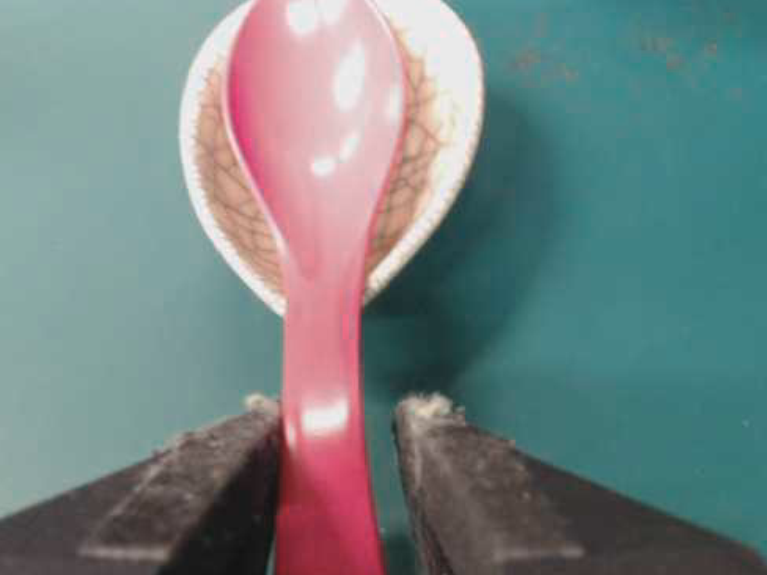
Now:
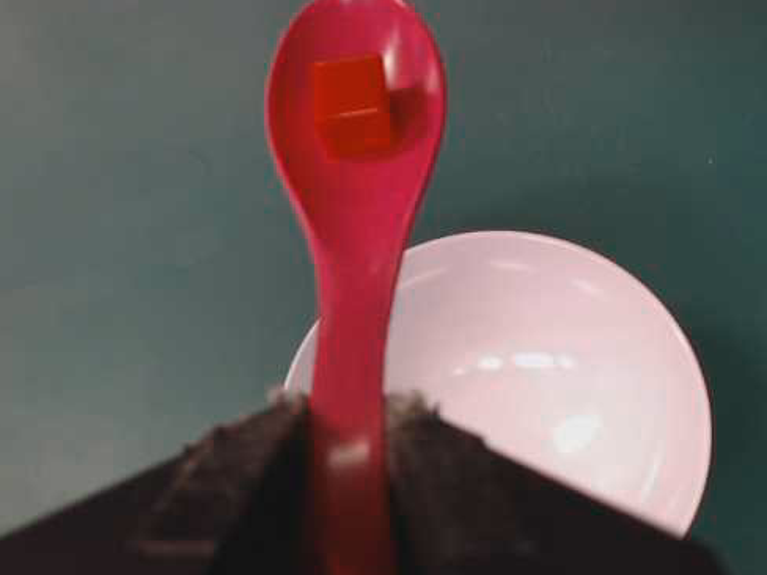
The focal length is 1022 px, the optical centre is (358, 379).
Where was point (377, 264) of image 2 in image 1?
moved
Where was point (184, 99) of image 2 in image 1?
out of view
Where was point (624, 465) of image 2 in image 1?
out of view
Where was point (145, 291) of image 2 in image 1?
out of view
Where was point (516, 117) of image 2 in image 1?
out of view
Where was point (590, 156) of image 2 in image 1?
out of view
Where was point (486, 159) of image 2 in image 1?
out of view
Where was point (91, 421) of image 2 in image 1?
out of view
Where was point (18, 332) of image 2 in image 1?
out of view
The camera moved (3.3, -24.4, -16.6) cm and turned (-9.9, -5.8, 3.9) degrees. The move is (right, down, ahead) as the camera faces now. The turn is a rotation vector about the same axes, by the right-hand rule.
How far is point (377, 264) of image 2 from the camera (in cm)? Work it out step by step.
Same point in image 1: it moved, so can't triangulate
Depth by eye ~ 16.4 cm
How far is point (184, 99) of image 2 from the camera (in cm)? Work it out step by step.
Same point in image 1: out of view, so can't triangulate
Depth by eye ~ 52.2 cm
